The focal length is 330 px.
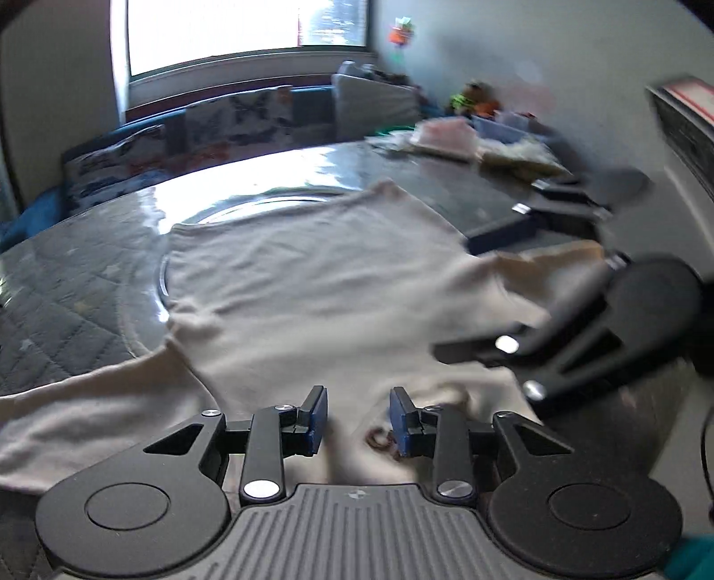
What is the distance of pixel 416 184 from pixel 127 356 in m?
0.413

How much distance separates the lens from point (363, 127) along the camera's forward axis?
177.1 centimetres

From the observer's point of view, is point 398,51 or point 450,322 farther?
point 398,51

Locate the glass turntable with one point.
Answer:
(249, 209)

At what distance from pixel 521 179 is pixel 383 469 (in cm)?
56.0

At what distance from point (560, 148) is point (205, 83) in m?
2.363

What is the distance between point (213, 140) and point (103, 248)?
147.4 centimetres

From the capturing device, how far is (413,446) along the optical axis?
0.320 ft

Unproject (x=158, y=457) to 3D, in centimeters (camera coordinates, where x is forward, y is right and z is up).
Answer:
(6.4, -4.9, -3.5)

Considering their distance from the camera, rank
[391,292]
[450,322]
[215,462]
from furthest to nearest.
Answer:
[391,292], [450,322], [215,462]

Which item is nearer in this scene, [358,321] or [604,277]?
[604,277]

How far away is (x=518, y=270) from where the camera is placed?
0.265 m

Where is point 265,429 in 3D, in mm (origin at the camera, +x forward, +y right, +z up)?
(87, -26, -32)

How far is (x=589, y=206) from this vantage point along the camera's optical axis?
0.150 m

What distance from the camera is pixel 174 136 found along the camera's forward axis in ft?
4.556

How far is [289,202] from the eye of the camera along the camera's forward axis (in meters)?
0.395

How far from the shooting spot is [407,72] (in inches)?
82.43

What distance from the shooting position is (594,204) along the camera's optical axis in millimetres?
144

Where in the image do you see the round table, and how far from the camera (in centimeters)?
(80, 275), 28.0 centimeters
